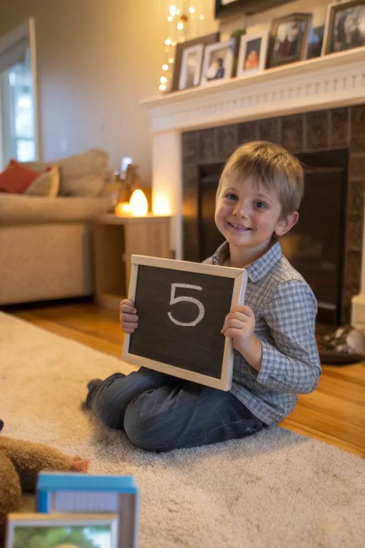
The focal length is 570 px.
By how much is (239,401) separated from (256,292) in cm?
27

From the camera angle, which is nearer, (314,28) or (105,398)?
(105,398)

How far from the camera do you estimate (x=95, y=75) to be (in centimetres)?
434

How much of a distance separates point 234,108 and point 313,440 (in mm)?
1875

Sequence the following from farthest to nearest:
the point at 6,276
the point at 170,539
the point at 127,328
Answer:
1. the point at 6,276
2. the point at 127,328
3. the point at 170,539

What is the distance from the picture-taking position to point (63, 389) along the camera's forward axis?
1.79 meters

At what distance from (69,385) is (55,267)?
1.55m

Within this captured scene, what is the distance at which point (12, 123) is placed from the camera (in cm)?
607

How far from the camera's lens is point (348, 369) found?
2045mm

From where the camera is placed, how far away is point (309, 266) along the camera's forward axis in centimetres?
261

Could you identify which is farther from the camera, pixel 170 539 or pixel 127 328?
pixel 127 328

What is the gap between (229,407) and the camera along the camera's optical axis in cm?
137

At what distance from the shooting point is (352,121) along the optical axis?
92.4 inches

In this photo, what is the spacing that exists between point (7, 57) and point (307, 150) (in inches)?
165

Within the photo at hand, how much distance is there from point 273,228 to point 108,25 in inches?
131

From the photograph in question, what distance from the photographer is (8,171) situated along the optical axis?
3.43 metres

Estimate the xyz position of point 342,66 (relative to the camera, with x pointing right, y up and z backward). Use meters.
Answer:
(0.64, 0.83, -2.29)

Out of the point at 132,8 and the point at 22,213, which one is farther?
the point at 132,8

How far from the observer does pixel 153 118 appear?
3421 millimetres

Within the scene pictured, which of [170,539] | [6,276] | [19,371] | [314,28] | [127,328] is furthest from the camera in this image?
[6,276]

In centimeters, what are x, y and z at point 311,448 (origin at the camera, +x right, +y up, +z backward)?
(31, -42, -135)

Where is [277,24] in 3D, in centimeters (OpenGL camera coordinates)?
(44, 115, -268)

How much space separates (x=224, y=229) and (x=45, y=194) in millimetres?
2174
